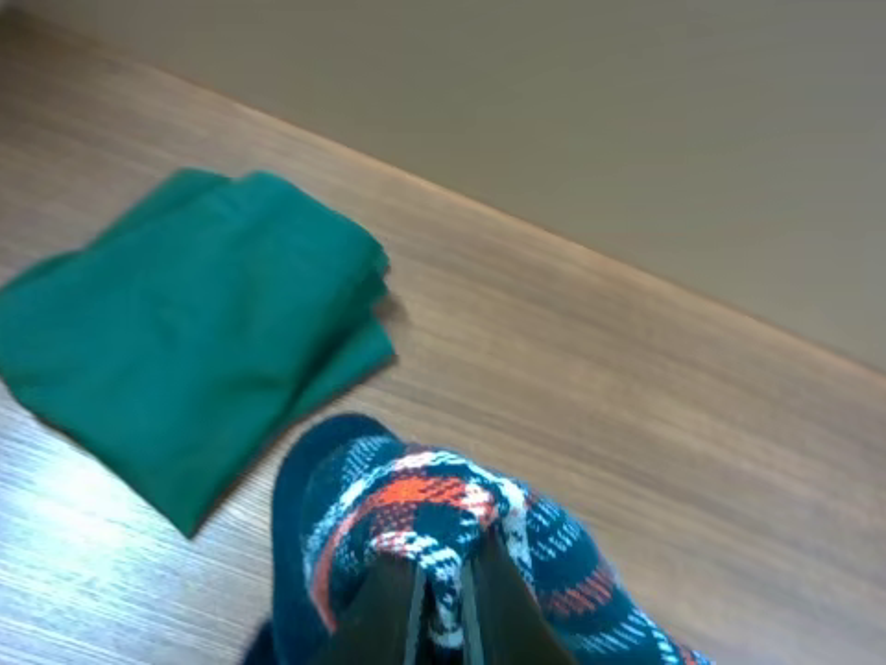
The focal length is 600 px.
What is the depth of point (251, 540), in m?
0.412
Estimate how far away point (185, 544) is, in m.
0.402
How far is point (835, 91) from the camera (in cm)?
42.3
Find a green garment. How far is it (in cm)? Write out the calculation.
Location: (174, 335)
Opposite edges: (62, 431), (319, 204)
Size in pixels = √((319 − 62)² + (431 − 204)²) = 343 px
Physical size ≈ 23.4 cm
Depth = focal length × physical size ÷ size in pixels = 600 × 23.4 ÷ 343 = 40.9 cm
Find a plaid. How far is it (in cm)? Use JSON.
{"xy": [403, 518], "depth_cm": 8.8}
